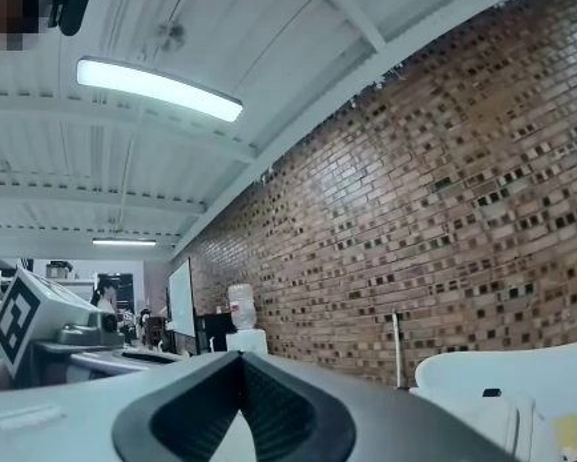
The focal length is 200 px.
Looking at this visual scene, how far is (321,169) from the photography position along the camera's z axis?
5.467 ft

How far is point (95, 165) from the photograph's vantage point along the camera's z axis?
167.8 centimetres

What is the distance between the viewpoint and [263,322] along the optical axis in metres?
1.942

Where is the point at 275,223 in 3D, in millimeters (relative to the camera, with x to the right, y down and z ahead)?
(-120, -79, 1970)

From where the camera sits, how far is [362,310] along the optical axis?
51.12 inches

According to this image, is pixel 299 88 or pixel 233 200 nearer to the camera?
pixel 299 88

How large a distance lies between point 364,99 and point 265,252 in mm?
1602

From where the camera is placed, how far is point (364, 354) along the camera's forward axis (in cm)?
122.3

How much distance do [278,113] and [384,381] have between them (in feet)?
8.104

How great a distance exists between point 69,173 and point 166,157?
1.323 metres

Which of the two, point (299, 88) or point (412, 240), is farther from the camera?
point (299, 88)

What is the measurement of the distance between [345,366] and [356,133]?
67.04 inches

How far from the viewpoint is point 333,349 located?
1.391 metres

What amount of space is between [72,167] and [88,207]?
3.402ft

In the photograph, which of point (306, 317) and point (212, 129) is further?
point (212, 129)

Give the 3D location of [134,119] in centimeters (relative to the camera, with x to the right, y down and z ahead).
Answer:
(-128.4, -104.5, 134.6)

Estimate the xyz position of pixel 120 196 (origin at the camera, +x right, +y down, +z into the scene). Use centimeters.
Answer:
(-240.4, -58.2, 228.7)

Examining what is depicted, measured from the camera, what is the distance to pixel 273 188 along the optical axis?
203.8 cm

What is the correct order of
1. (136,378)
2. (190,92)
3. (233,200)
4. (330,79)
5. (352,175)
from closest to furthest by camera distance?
1. (136,378)
2. (190,92)
3. (352,175)
4. (330,79)
5. (233,200)

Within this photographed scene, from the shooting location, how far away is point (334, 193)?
61.55 inches

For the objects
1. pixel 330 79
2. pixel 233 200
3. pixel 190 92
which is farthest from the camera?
pixel 233 200

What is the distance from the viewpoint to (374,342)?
120.0cm

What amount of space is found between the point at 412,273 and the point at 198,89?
5.771 feet
